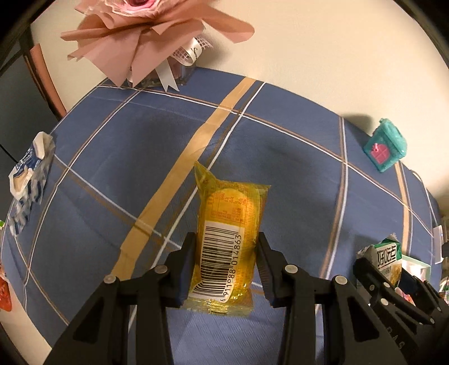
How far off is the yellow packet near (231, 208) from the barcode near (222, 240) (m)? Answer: about 0.019 metres
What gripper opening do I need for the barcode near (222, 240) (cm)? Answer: about 2.1 centimetres
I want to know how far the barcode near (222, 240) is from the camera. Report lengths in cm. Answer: about 9.4 centimetres
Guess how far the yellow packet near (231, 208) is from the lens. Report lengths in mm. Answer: about 99 millimetres
